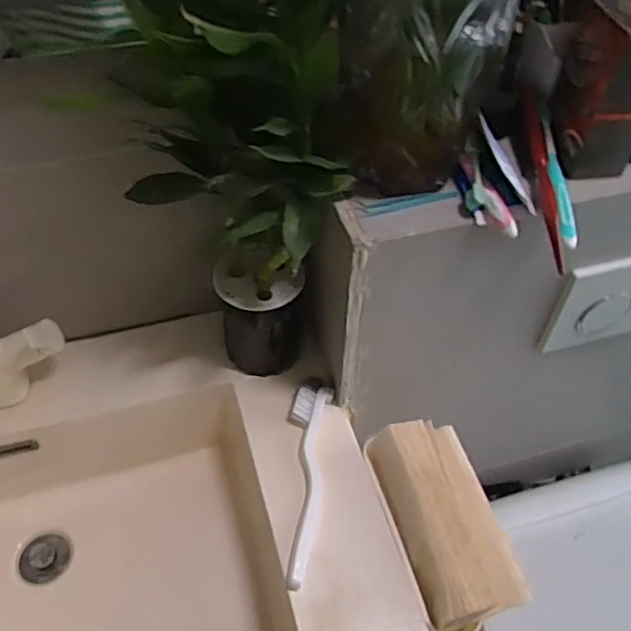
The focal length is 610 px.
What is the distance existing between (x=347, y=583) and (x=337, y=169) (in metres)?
0.420

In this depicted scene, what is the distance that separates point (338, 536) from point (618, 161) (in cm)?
48.6

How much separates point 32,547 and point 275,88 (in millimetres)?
644

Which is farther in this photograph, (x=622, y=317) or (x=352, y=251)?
(x=622, y=317)

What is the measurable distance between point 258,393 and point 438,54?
47.0cm

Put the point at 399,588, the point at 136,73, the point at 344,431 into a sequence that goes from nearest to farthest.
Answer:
1. the point at 136,73
2. the point at 399,588
3. the point at 344,431

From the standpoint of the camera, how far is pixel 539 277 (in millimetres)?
683

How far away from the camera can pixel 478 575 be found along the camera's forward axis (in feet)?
1.939

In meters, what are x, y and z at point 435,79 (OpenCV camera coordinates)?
(0.094, -0.185, 0.475)

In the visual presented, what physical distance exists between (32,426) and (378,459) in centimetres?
43.5

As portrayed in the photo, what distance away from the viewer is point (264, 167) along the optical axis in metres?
0.580

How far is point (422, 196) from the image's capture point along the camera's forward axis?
597 mm

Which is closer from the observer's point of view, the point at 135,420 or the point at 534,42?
the point at 534,42

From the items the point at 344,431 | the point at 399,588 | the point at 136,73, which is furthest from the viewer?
the point at 344,431

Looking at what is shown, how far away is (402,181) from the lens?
0.576 metres

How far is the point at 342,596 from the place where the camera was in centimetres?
62.3

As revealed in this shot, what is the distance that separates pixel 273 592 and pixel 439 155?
542 millimetres

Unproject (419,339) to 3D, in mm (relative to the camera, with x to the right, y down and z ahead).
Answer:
(125, 28, 723)

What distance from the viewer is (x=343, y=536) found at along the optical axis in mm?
660

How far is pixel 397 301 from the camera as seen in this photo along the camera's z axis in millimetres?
724

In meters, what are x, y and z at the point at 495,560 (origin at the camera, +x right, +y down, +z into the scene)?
(0.180, 0.245, 0.606)

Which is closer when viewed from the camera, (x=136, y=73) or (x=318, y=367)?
(x=136, y=73)

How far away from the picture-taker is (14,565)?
30.15 inches
